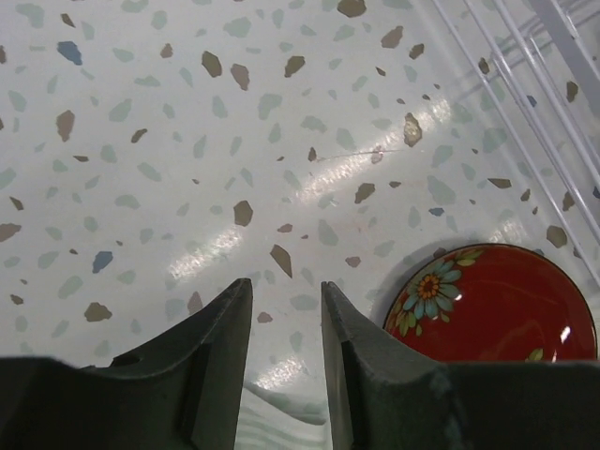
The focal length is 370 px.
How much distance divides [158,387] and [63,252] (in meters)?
0.267

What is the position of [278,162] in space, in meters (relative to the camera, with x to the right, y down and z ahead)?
(-0.020, -0.048, 0.271)

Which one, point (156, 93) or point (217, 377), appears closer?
point (217, 377)

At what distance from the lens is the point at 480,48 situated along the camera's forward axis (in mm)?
275

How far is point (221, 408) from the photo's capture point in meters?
0.093

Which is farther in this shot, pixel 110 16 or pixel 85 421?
pixel 110 16

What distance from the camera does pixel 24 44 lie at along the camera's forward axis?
0.866 feet

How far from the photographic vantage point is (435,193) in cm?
27.5

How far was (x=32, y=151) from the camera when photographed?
265mm

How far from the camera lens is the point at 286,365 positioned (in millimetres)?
274

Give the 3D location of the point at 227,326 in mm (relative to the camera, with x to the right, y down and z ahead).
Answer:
(-21, 26, 98)

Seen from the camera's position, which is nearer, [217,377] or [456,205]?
[217,377]

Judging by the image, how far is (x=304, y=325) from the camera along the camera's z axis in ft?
0.899

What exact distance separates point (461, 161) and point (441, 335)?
13.1 centimetres

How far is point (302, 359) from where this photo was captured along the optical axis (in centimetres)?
27.4

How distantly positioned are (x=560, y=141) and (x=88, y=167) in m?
0.357

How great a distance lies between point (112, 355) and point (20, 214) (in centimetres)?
12.5

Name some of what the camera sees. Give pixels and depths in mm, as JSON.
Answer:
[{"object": "red plate", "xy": [492, 305], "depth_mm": 271}]
